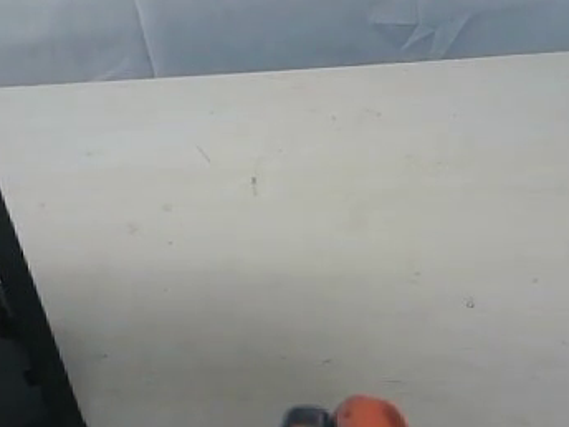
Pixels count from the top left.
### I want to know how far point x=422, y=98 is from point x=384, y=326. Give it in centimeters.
26.5cm

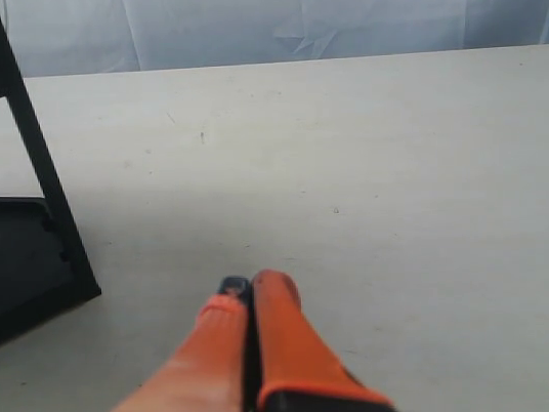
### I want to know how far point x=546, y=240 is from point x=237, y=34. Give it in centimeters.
50.2cm

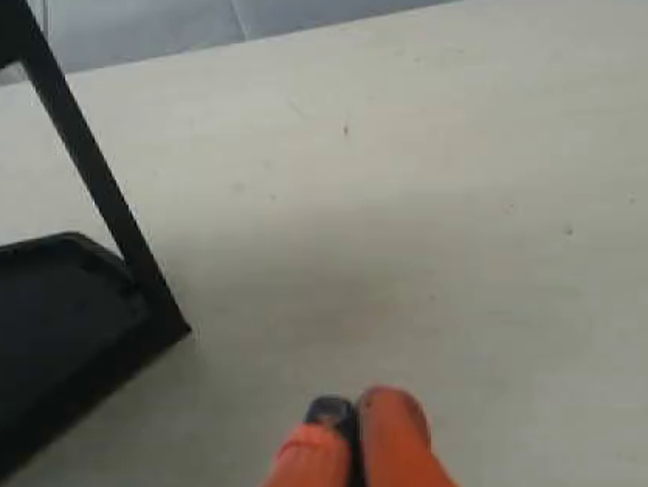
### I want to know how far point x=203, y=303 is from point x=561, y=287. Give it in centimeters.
18.3cm

